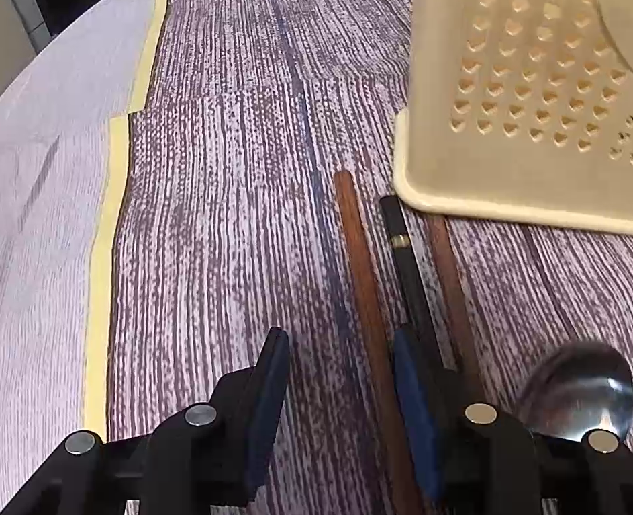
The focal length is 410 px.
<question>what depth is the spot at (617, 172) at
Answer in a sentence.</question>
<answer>Relative to the camera, the spot at (617, 172) sits at a depth of 11.0 centimeters.</answer>
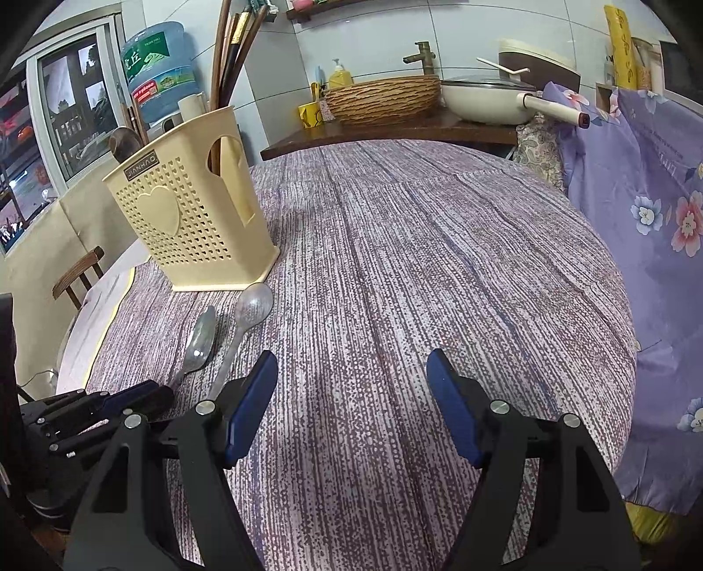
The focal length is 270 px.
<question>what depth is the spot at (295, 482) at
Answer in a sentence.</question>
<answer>Relative to the camera, the spot at (295, 482) sits at a depth of 10.8 centimeters.</answer>
